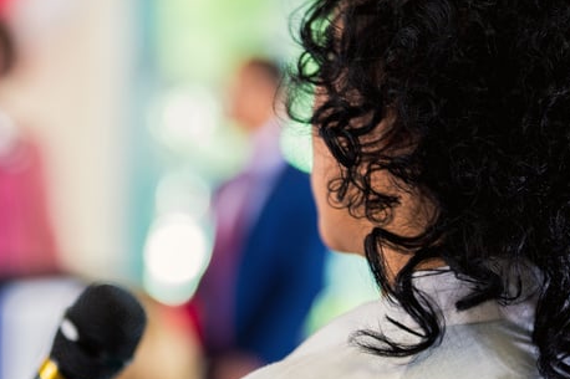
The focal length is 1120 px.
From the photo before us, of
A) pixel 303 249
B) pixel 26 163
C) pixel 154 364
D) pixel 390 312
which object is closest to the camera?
pixel 390 312

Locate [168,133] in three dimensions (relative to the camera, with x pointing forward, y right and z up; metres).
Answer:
(4.94, -0.52, 0.25)

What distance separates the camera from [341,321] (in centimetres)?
79

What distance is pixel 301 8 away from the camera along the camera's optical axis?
2.95 ft

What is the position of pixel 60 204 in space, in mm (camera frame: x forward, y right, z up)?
(4783, -968, -64)

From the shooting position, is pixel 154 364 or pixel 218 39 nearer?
pixel 154 364

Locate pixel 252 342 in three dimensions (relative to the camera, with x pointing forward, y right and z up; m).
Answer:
(3.31, -0.10, -0.45)

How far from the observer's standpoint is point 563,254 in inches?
30.4

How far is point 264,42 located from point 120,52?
2.08ft

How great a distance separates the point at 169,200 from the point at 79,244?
0.44 metres

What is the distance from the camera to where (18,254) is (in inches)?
181

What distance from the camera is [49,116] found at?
189 inches

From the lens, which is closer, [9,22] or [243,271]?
[243,271]

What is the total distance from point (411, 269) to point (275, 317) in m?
2.53

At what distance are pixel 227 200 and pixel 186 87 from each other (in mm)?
1464

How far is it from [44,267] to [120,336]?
3.75 meters

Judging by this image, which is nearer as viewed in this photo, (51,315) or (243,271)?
(51,315)

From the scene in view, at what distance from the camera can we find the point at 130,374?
169cm

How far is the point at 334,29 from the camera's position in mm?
819

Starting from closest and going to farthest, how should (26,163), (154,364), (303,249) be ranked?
(154,364)
(303,249)
(26,163)

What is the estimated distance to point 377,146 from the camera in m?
0.77

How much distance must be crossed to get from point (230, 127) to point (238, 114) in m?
1.18

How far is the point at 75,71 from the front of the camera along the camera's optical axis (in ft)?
15.8
